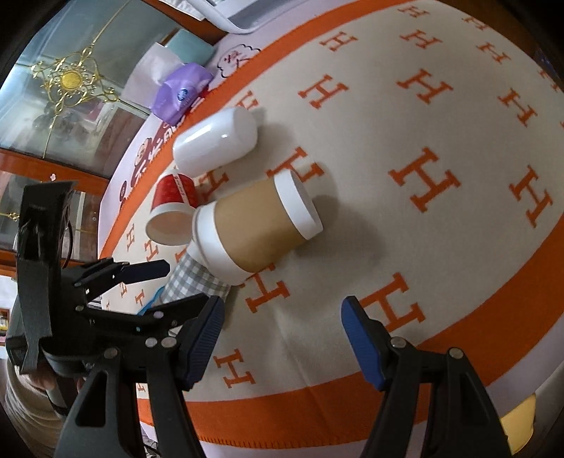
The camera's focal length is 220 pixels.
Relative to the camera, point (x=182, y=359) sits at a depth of 70 mm.
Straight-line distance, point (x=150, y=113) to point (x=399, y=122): 734 mm.
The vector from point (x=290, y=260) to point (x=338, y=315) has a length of 64 mm.
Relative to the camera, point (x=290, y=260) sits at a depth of 191 mm.
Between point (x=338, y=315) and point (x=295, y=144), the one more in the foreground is point (x=338, y=315).
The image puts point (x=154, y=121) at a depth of 448 mm.
